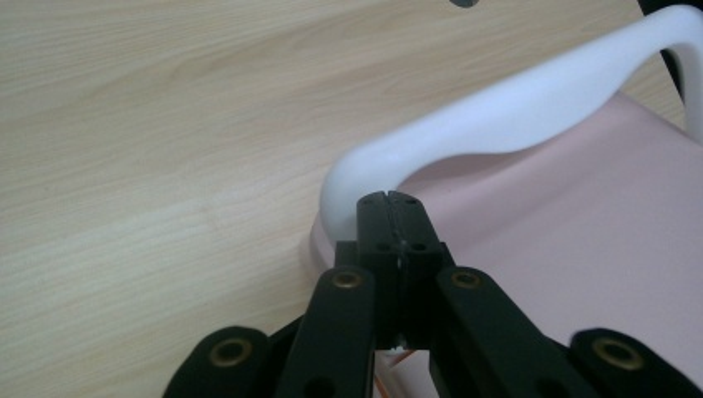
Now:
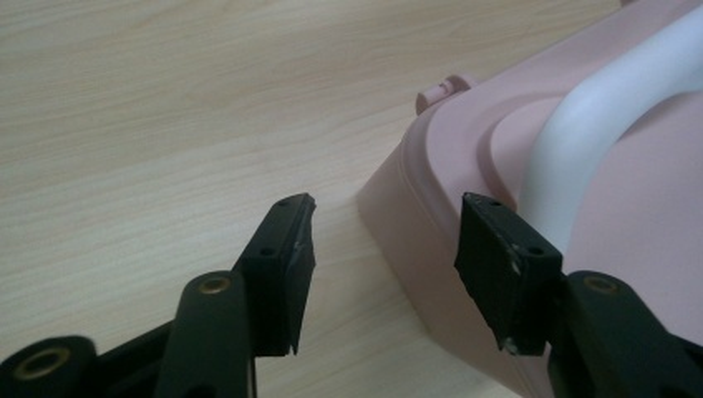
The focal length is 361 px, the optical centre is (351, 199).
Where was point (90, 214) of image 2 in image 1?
[49, 278]
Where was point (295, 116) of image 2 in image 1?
[240, 177]
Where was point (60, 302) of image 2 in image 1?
[23, 360]
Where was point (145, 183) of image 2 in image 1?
[100, 246]
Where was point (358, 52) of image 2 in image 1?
[299, 112]
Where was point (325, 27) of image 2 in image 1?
[268, 90]
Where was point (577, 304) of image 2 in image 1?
on the gripper
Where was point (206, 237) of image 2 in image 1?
[159, 293]
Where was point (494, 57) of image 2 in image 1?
[426, 111]
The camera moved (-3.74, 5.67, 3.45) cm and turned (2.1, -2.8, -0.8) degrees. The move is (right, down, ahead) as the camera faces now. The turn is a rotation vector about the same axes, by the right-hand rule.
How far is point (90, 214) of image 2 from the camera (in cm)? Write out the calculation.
Same point in image 1: (49, 278)
Lens distortion: small
Corrected for the turn = (49, 278) rotated by (-2.1, 2.8, 0.8) degrees = (74, 285)
Shift in y = 285 − 214 = 71 px
Pixels from centre = 285 − 199 = 86 px
Depth = (focal length × move down − pixels from centre × move ahead) / shift = (361 × 5.67 − 86 × 3.45) / 71 = (2046.87 − 296.7) / 71 = 1750.17 / 71 = 24.7 cm
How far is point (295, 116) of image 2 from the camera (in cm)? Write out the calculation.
Same point in image 1: (240, 177)
Lens distortion: small
Corrected for the turn = (240, 177) rotated by (-2.1, 2.8, 0.8) degrees = (259, 189)
Shift in y = 189 − 116 = 73 px
Pixels from centre = 189 − 199 = -10 px
Depth = (focal length × move down − pixels from centre × move ahead) / shift = (361 × 5.67 − (-10) × 3.45) / 73 = (2046.87 − (-34.5)) / 73 = 2081.37 / 73 = 28.5 cm
